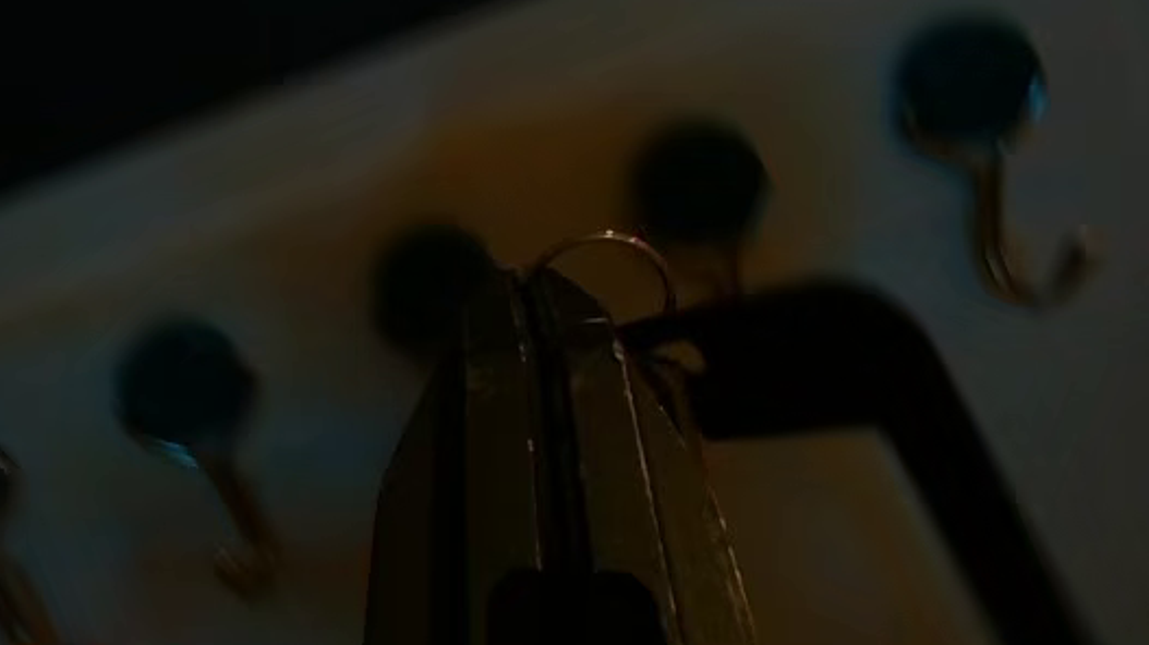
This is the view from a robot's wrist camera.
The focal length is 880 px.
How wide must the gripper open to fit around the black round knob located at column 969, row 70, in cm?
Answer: Roughly 2 centimetres
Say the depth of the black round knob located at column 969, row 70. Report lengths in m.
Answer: Roughly 0.13 metres
